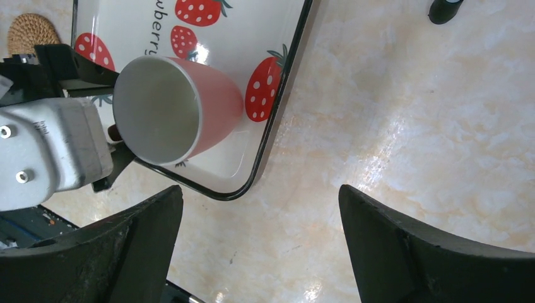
**Question:** How far to the side of the end effector does the strawberry tray near column 240, row 36 lie?
**Answer:** left by 23 millimetres

**Question:** How far off is the pink cup near column 177, row 98 from the hand's fingertips?
**Answer:** 147 millimetres

**Question:** Left or right: where is the tan woven coaster near column 32, row 31 relative to the jaws?
**Answer:** left

**Question:** distance from camera to the tan woven coaster near column 32, row 31?
**Answer:** 354 millimetres

